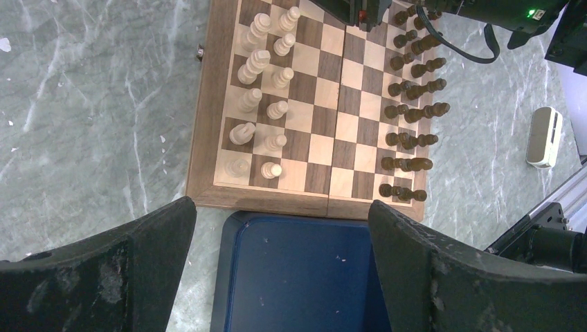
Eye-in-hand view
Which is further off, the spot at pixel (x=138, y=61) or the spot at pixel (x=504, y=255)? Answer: The farther one is the spot at pixel (x=504, y=255).
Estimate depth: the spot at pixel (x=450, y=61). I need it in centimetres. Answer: Estimated at 44.3cm.
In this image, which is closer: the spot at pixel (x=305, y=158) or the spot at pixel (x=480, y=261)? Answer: Going with the spot at pixel (x=480, y=261).
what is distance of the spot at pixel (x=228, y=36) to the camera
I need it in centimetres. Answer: I'd estimate 28.2cm.
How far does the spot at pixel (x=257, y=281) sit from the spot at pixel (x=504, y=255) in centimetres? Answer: About 40.9cm apart.
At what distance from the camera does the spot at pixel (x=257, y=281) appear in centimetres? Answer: The spot at pixel (x=257, y=281) sits about 31.0cm away.
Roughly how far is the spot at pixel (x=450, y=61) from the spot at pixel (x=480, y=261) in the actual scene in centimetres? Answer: The distance is about 45.3cm.
